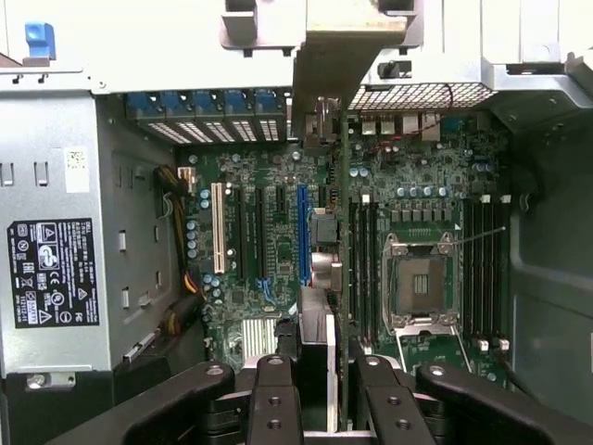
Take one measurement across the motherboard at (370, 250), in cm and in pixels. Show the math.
True size ≈ 31.9 cm
Edges: (186, 250), (508, 250)
Apparent size = 508 − 186 = 322 px
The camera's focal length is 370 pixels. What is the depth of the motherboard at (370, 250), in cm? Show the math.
Depth = focal length × true size / apparent size = 370 × 31.9 / 322 = 36.7 cm
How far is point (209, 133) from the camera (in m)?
0.31
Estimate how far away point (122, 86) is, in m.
0.21
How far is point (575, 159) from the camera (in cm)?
27.8
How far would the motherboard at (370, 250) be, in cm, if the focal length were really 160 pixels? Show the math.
Depth = focal length × true size / apparent size = 160 × 31.9 / 322 = 15.9 cm
